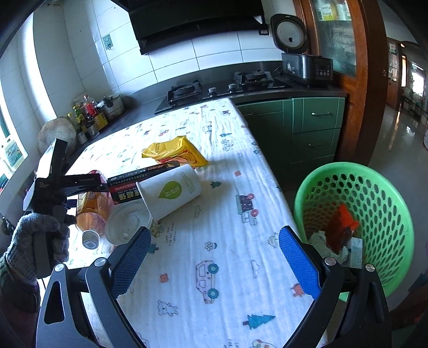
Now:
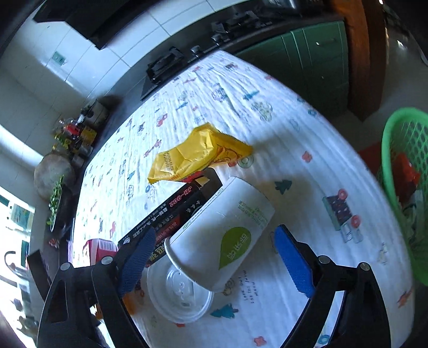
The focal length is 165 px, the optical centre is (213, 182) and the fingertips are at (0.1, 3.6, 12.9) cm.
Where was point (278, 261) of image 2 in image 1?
[195, 222]
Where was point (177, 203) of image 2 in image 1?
[152, 169]
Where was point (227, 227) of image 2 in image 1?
[171, 179]
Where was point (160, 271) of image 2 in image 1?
[125, 211]
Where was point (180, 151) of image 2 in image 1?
[165, 145]
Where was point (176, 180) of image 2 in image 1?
[157, 159]
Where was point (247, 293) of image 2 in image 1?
[169, 238]
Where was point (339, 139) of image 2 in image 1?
[265, 168]
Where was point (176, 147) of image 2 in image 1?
[164, 142]
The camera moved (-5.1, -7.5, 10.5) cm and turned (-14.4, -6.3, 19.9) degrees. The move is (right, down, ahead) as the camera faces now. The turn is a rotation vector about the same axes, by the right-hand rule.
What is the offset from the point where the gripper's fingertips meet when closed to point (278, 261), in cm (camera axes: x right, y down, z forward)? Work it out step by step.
In image 1: (195, 222)
Lens distortion: too large to triangulate
Estimated depth ≈ 13.3 cm
Right of the camera ≈ 6.1 cm
Down from the camera ≈ 7.4 cm
From the fingertips = (right, down, depth) - fingertips = (6.1, 7.4, 13.3) - (0.1, 3.6, 12.9) = (6.0, 3.8, 0.4) cm
Between the fingers? no
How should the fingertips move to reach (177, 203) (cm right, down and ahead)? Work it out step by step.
In image 1: (152, 169)
Lens distortion: small
Without the rotation = (152, 169) rotated by (14.4, 6.3, -19.9) degrees = (162, 147)
Parallax in y = 147 - 203 = -56 px
Pixels from centre = 147 - 182 = -35 px
Depth = (focal length * move down - pixels from centre * move ahead) / parallax = (165 * (-7.5) - (-35) * 10.5) / (-56) = (-1237.5 - (-367.5)) / (-56) = -870 / (-56) = 15.5 cm
Right of the camera = (x - centre x) * depth / focal length = (177 - 213) * 15.5 / 165 = -3.4 cm
Down from the camera = (y - centre y) * depth / focal length = (203 - 182) * 15.5 / 165 = 2.0 cm
From the fingertips = (right, down, depth) - fingertips = (-3.4, 2.0, 15.5) - (0.1, 3.6, 12.9) = (-3.5, -1.6, 2.6) cm
Between the fingers? no
